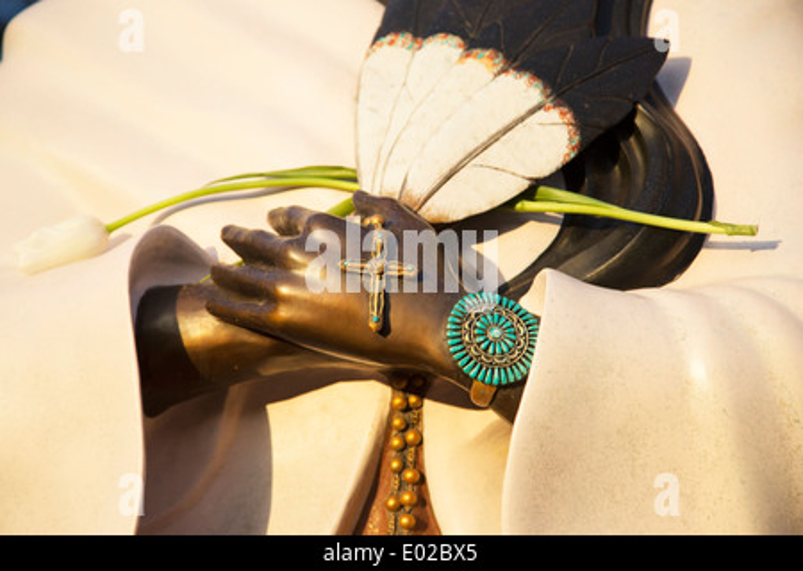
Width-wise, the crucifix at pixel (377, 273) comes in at 0.04 metres.
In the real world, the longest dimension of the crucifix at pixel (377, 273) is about 0.06 metres.
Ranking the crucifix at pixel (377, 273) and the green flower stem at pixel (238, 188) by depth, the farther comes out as the green flower stem.
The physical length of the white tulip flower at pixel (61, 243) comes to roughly 0.06 metres.
